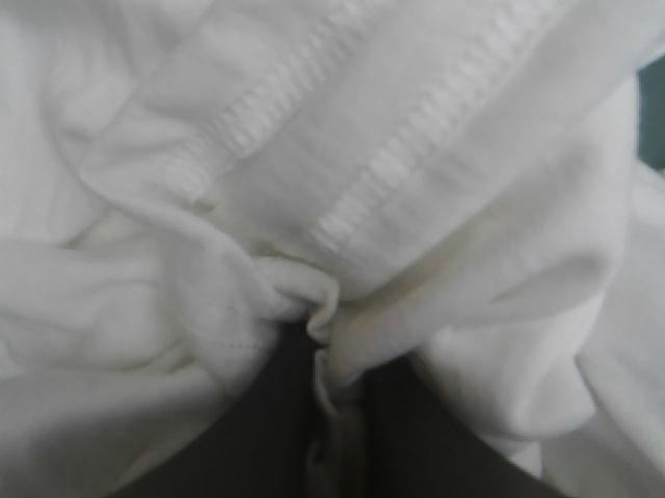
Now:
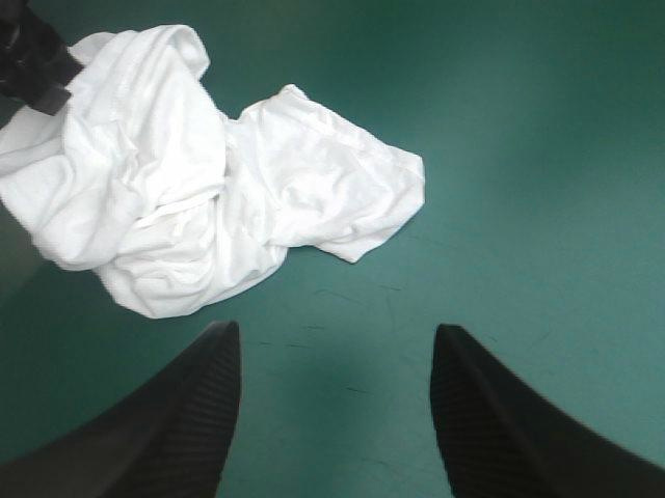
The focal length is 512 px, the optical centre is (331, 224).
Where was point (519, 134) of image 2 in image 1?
out of view
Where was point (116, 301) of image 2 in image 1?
out of view
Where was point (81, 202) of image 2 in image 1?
out of view
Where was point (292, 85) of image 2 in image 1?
out of view
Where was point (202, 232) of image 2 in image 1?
out of view
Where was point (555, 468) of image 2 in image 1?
on the gripper
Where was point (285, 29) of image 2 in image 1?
out of view
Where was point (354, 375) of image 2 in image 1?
out of view
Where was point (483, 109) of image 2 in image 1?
out of view
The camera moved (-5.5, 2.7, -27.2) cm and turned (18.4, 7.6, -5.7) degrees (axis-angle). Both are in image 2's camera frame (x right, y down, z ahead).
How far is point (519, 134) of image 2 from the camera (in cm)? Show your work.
In image 1: out of view, so can't triangulate
Depth ~ 42.5 cm
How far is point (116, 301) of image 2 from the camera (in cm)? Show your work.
In image 1: out of view, so can't triangulate
Depth ~ 37.1 cm
